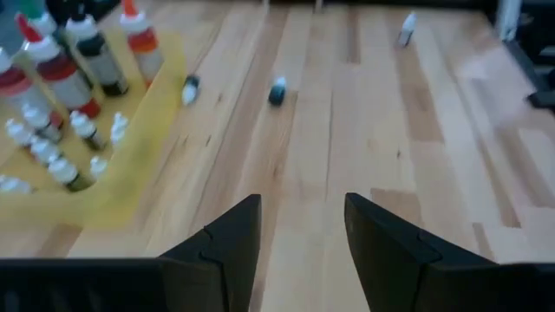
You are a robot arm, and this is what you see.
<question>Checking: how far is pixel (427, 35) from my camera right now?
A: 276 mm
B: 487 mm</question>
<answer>B</answer>
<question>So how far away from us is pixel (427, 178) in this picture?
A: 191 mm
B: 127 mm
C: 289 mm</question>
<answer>C</answer>
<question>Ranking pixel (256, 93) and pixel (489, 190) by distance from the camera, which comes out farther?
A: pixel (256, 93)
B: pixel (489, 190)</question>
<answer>A</answer>
